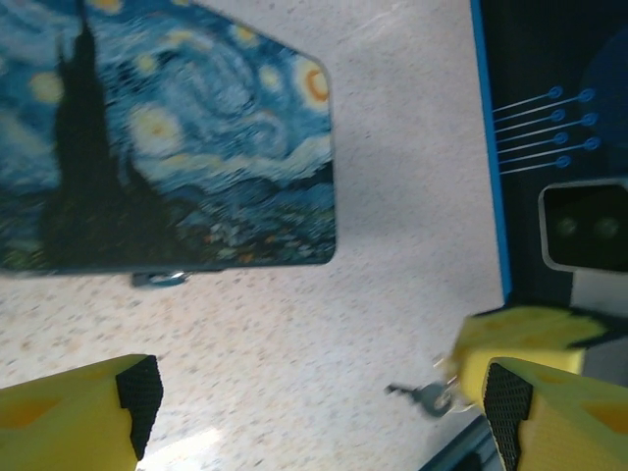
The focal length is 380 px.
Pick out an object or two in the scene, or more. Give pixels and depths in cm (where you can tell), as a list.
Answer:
- padlock (162, 280)
- key (421, 395)
- box (168, 129): 16.7 cm

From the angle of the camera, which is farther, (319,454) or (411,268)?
(411,268)

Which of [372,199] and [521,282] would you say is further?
[521,282]

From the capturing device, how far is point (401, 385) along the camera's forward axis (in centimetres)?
39.5

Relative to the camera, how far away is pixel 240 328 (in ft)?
0.886

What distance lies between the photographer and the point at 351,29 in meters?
0.390

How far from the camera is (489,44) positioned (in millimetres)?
672

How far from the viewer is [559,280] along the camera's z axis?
603mm

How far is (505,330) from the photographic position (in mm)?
151

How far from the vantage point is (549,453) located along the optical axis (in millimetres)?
68

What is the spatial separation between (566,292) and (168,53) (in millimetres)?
653

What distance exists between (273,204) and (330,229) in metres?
0.045

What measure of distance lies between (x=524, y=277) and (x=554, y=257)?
51.6 centimetres

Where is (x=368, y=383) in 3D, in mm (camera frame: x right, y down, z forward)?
(52, 140, 361)

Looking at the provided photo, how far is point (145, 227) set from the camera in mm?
157

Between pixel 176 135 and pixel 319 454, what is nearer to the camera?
pixel 176 135

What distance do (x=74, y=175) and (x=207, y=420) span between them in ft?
0.587

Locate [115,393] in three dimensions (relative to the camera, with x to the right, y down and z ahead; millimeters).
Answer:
(-39, 31, 75)
